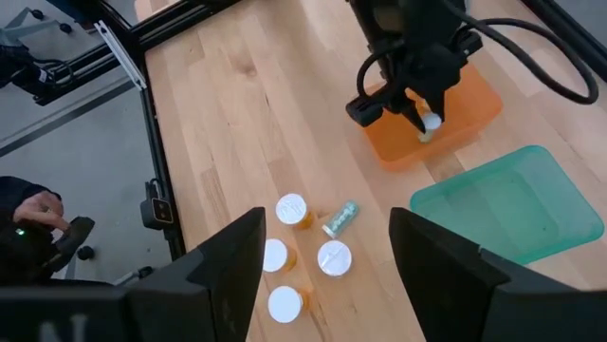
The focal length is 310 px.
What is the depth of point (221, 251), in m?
0.07
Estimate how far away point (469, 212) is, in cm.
44.8
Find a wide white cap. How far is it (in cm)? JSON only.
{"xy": [285, 302], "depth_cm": 40.5}
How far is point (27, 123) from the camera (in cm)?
201.3
